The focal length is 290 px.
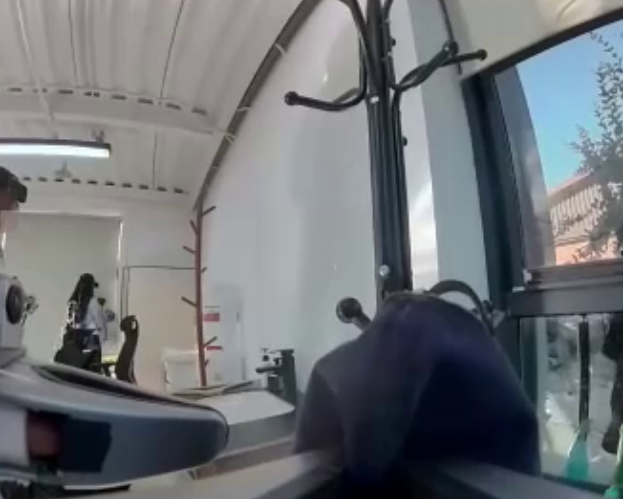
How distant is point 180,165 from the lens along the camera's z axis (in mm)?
3304

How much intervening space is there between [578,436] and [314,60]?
1.782 metres

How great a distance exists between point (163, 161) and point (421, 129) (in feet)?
10.693

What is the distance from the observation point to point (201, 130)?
2.496 metres

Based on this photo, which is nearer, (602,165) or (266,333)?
(602,165)

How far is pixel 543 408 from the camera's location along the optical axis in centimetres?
58.6

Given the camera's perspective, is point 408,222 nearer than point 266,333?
Yes

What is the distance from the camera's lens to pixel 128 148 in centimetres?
291.0

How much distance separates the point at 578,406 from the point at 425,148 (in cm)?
82.5

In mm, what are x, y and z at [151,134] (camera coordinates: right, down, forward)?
(-1565, -1136, 2748)

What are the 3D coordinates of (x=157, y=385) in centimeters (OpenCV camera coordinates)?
(-176.4, 140.8, 290.0)

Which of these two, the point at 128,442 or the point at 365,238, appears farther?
the point at 365,238

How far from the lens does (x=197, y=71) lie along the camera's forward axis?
206.4 cm

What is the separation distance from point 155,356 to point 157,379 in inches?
9.93

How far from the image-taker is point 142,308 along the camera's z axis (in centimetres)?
312.1

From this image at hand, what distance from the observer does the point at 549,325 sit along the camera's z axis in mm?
617

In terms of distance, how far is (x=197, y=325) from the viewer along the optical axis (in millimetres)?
1436
